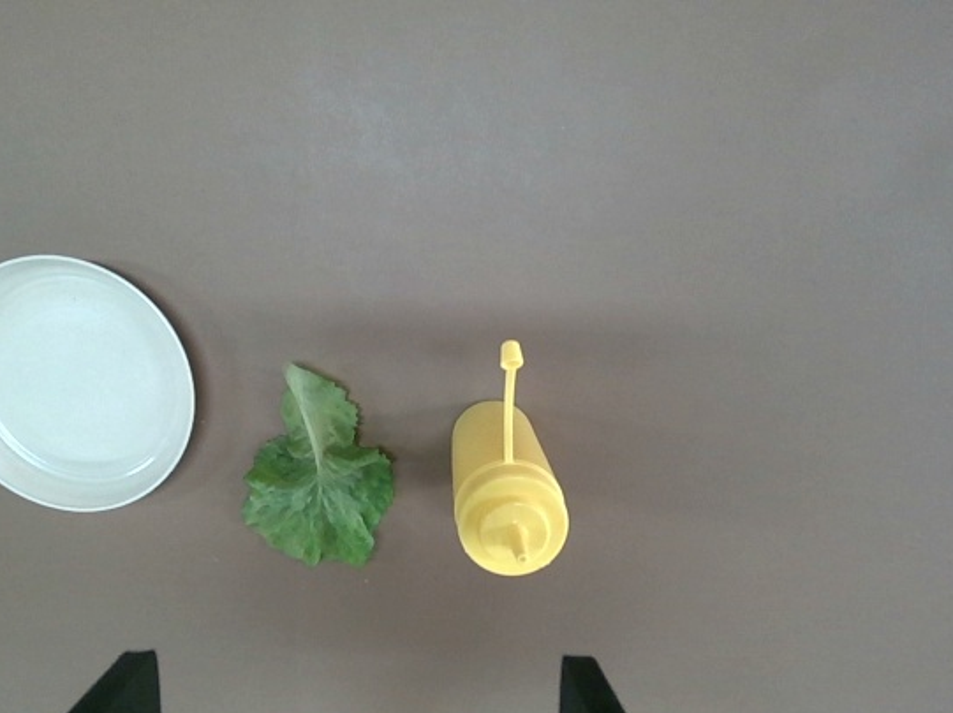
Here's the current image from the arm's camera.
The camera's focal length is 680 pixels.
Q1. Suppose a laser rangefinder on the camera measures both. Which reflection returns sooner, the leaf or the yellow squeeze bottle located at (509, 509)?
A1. the yellow squeeze bottle

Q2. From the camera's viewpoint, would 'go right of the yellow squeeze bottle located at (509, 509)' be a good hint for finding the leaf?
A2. no

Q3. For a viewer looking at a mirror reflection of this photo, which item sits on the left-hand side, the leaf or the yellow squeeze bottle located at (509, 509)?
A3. the yellow squeeze bottle

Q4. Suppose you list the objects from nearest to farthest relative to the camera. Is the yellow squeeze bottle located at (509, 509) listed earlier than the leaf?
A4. yes

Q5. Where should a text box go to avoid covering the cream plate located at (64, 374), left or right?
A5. right

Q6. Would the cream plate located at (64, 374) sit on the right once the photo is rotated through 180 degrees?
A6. yes

